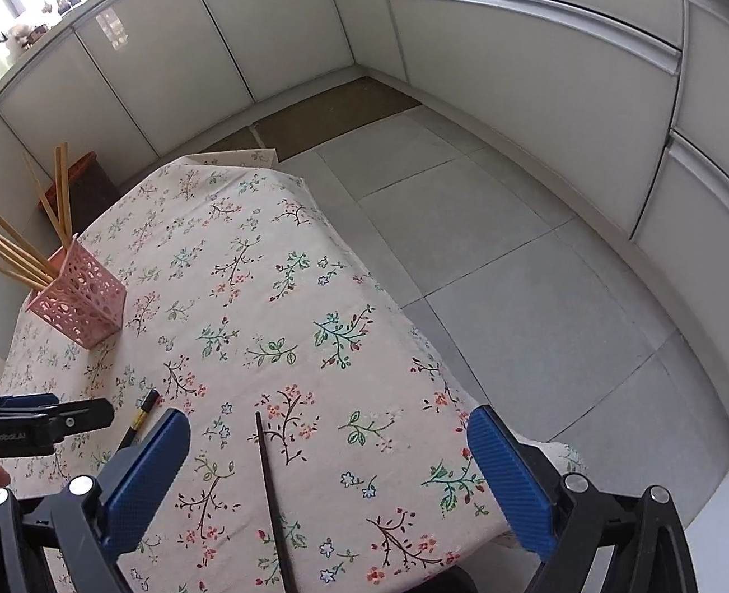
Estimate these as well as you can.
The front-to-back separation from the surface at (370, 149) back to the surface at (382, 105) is 14.4 centimetres.
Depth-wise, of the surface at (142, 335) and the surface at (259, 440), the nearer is the surface at (259, 440).
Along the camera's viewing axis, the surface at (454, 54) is 60.0 centimetres out.
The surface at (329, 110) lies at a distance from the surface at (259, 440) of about 111.2 centimetres.
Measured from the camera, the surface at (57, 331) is 35.0 centimetres away.
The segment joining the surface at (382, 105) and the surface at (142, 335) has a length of 99.5 centimetres.
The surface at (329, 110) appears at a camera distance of 104.8 centimetres.
